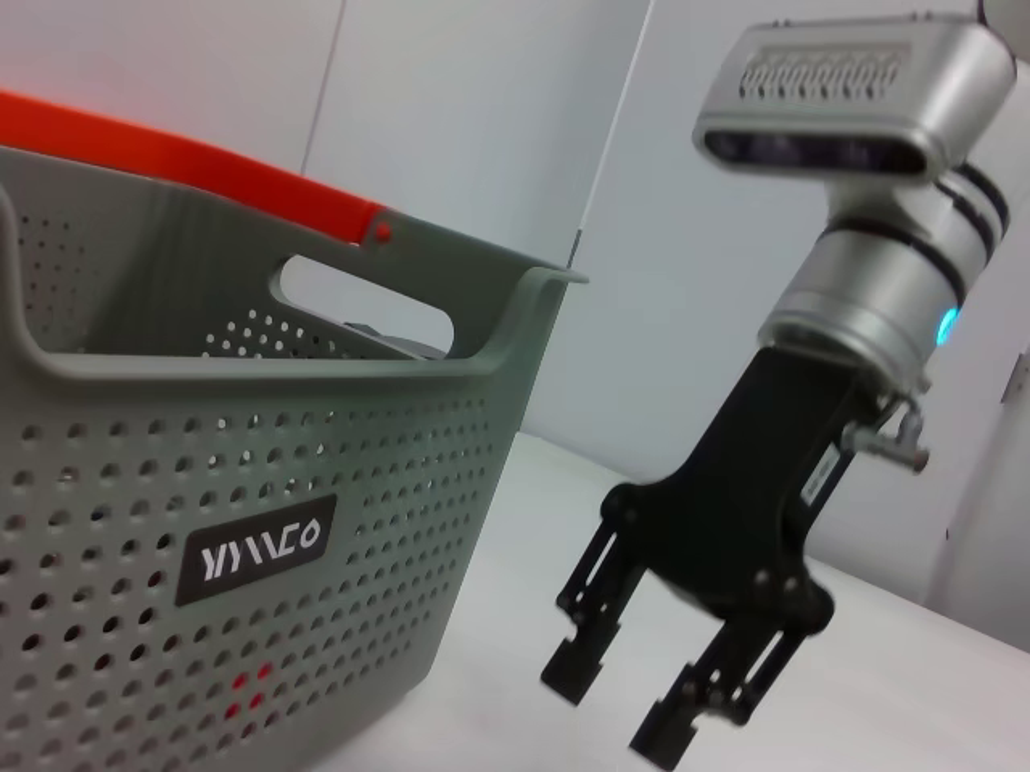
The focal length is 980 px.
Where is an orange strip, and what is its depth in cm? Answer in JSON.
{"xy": [41, 127], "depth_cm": 44.9}
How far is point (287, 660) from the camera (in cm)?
31.1
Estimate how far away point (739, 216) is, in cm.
88.9
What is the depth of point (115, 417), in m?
0.217
